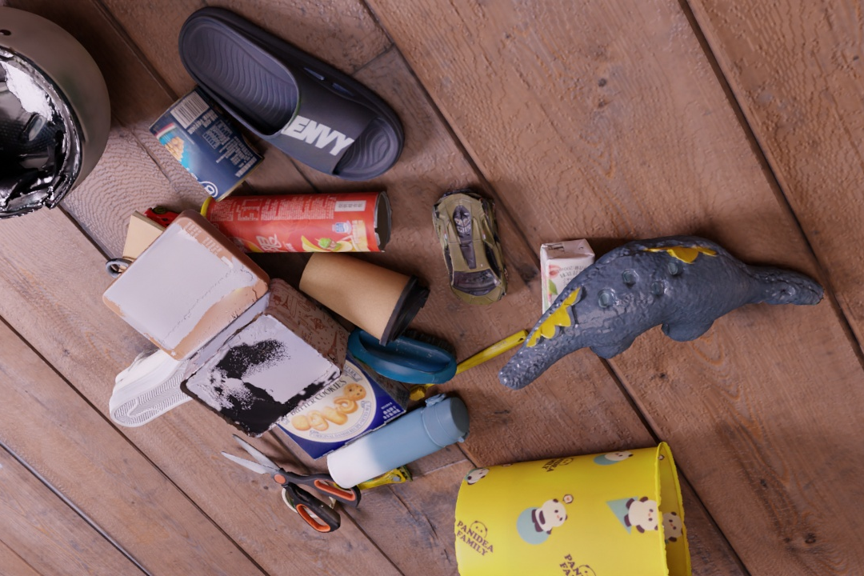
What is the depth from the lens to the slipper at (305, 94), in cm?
77.4
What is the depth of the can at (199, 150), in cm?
82.1
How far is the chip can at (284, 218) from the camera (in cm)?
85.5
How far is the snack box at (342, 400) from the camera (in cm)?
101.0
